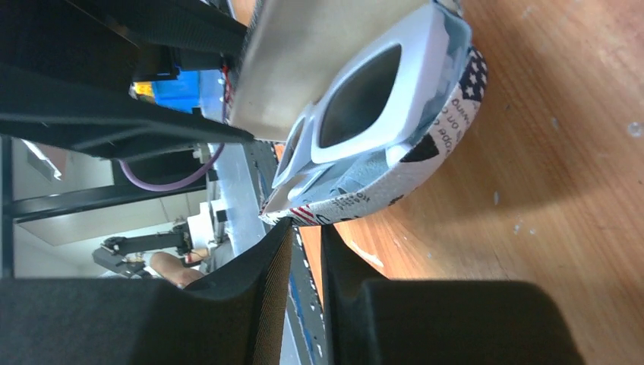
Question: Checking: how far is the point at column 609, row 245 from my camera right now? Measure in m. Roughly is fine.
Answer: 0.08

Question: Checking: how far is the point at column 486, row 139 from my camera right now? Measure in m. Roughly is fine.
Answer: 0.11

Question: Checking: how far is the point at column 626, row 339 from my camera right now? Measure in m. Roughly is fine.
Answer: 0.08

